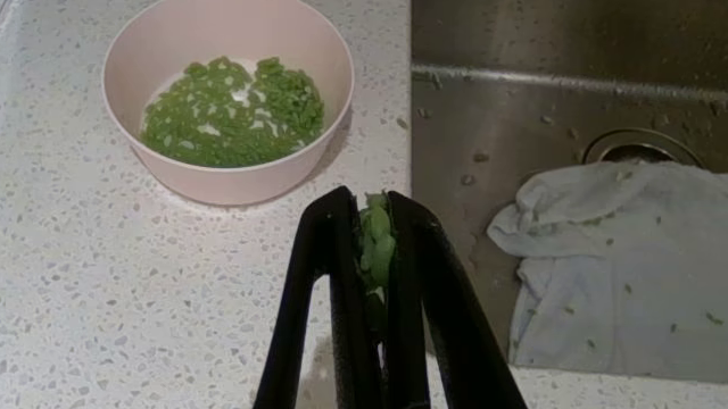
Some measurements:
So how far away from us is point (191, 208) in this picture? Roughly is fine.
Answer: It's about 34 cm away.
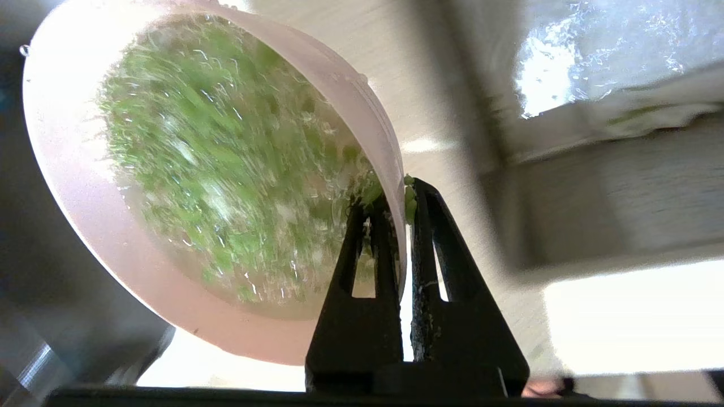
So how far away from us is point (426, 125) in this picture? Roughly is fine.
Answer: It's about 26 cm away.
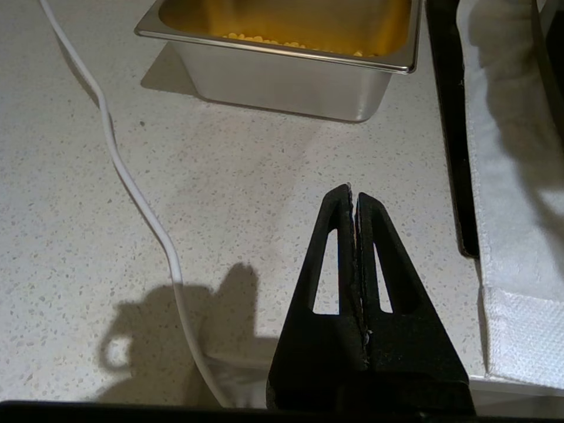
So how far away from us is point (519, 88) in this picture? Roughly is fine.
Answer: It's about 42 cm away.
